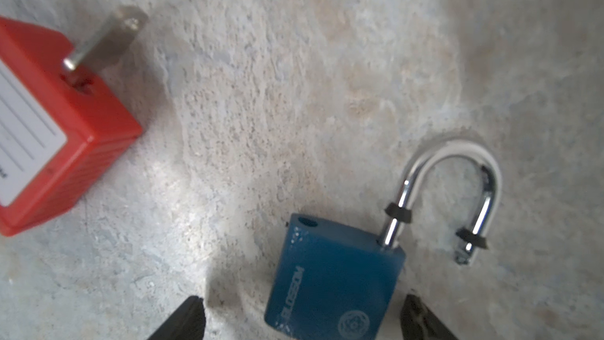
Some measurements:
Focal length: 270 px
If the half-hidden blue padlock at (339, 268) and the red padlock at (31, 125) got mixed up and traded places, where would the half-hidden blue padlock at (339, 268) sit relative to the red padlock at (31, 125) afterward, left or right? left
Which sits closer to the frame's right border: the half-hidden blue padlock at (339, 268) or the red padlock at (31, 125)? the half-hidden blue padlock
